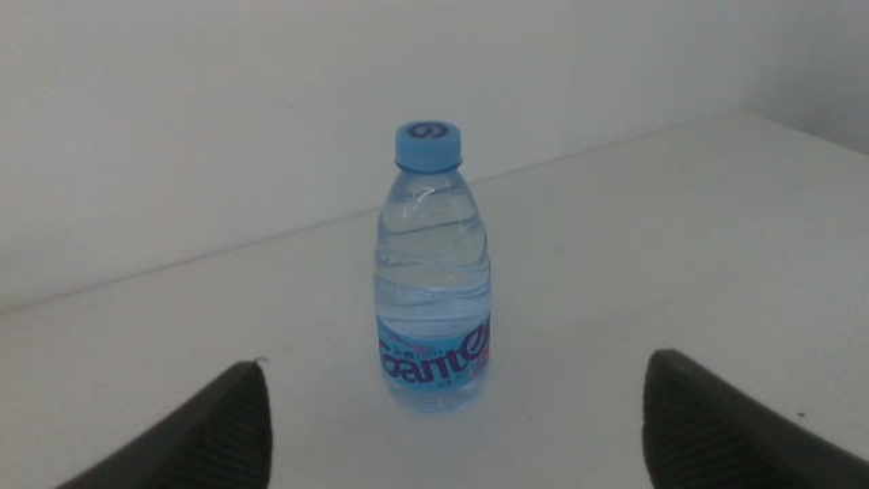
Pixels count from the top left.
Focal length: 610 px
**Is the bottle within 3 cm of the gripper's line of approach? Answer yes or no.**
no

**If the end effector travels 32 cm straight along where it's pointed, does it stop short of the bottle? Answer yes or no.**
no

